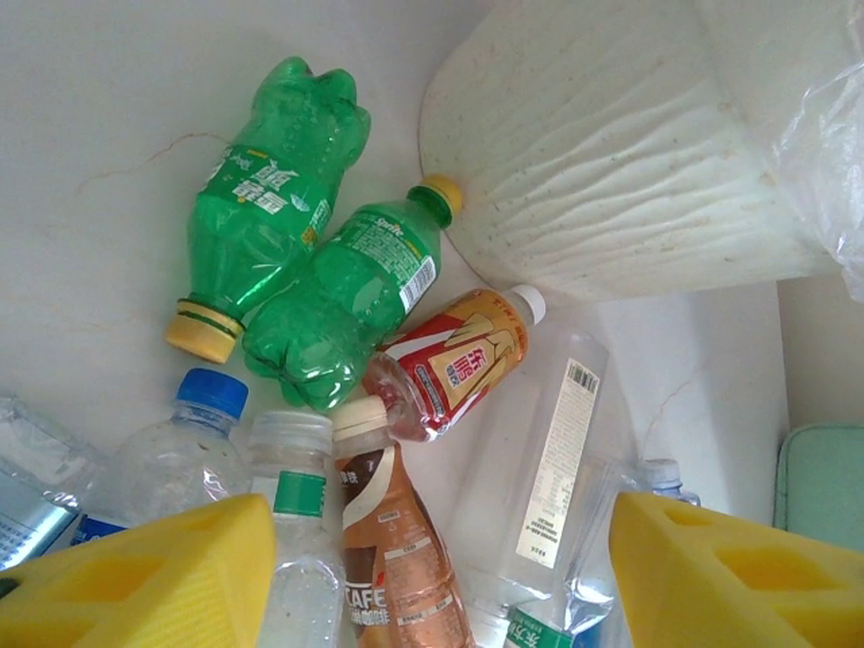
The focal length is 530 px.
Question: Guess the length of the green bottle at pixel (x=262, y=212). I need it in centimetres. Round it. Answer in JSON.
Answer: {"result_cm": 16}

Question: How broad is the green bottle at pixel (x=262, y=212), in centimetres? Round it. Answer in JSON.
Answer: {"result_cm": 6}

Question: Calculate the distance from the blue-capped bottle at pixel (x=176, y=466) to the green bottle at pixel (x=262, y=212). I need it in centimetres. Round it. Answer in JSON.
Answer: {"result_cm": 12}

Question: Give me the range from the camera to the green bottle at pixel (x=262, y=212). I need it in centimetres. Round it. Answer in JSON.
Answer: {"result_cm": 24}

